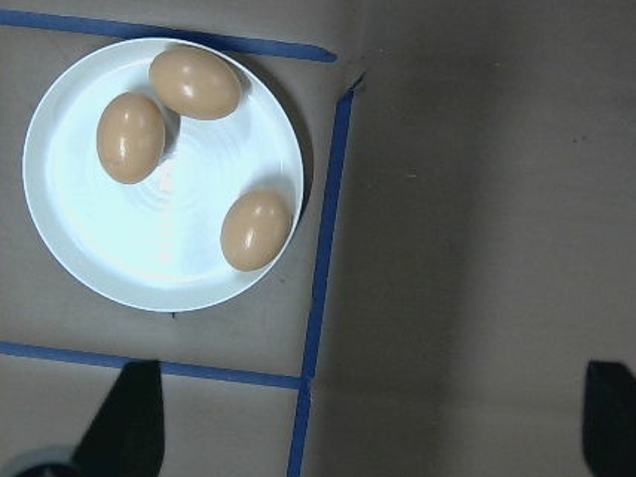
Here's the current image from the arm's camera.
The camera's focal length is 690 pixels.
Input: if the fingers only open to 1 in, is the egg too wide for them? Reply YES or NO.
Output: YES
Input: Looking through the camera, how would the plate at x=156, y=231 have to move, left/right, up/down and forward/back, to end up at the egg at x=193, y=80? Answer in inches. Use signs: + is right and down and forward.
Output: 1.4, -3.8, -2.3
